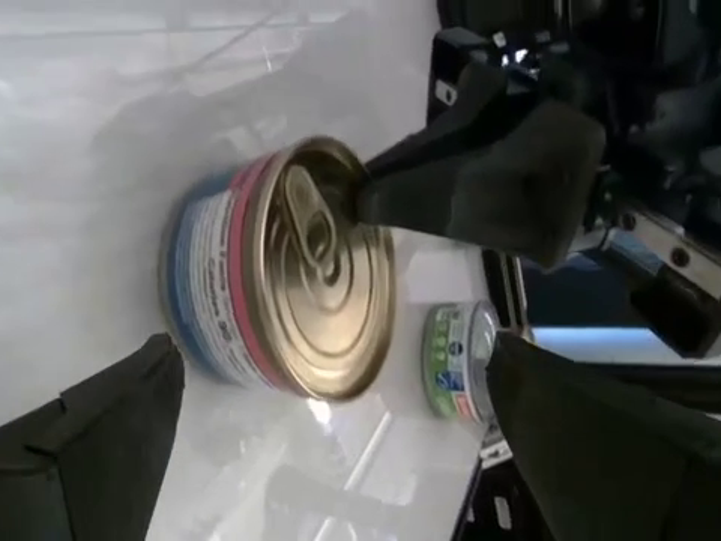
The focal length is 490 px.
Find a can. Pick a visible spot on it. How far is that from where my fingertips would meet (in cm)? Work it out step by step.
Where the fingertips would meet: at (334, 360), depth: about 11.0 cm
Can: at (277, 271), depth: about 13.9 cm
Ahead = object depth - fingertip depth = 13.9 - 11.0 = 2.9 cm
Right of the fingertips: about -1.4 cm
Down from the fingertips: about -2.0 cm
Distance = sqrt(ahead^2 + right^2 + down^2) = sqrt(2.9^2 + (-1.4)^2 + (-2.0)^2) = 3.8 cm
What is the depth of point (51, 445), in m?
0.060
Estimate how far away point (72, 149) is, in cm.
13.4
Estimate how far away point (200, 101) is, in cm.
17.6
